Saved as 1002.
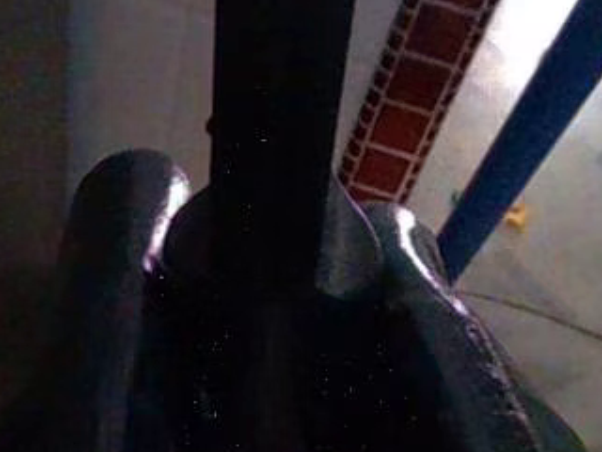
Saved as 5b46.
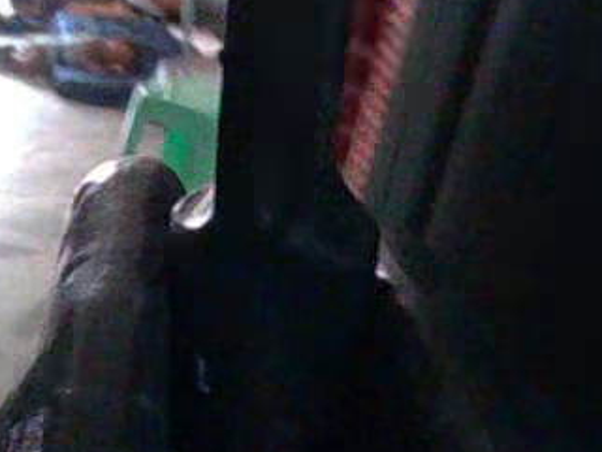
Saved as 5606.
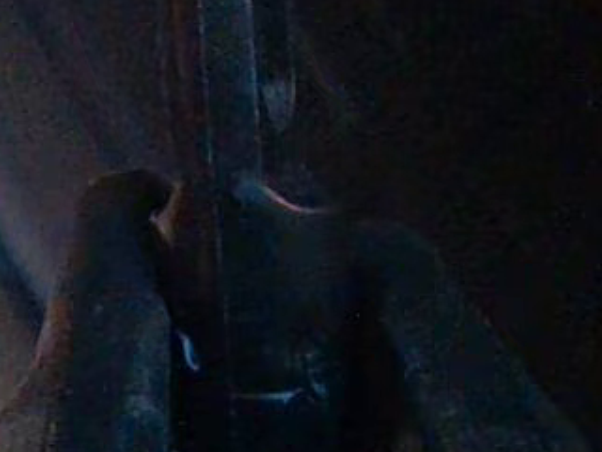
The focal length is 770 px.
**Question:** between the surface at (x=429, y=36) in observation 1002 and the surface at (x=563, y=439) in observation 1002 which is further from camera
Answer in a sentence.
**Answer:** My answer is the surface at (x=429, y=36) in observation 1002.

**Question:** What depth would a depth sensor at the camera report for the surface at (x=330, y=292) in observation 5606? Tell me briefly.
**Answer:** Depth: 7.3 cm.

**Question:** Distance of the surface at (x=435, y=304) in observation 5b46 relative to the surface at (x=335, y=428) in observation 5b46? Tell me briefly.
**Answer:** Somewhere around 1.9 cm.

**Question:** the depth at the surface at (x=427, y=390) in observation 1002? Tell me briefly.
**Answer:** Close to 6.8 cm.

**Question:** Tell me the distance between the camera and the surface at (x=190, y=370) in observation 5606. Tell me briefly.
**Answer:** Approximately 7.6 cm.

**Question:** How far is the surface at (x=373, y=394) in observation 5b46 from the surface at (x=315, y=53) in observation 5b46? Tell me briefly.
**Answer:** Somewhere around 3.5 cm.

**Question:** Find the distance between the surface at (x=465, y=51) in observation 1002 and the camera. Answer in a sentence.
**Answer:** I'd say 64.7 cm.

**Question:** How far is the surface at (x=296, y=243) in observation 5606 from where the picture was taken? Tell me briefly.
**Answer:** 7.0 cm.

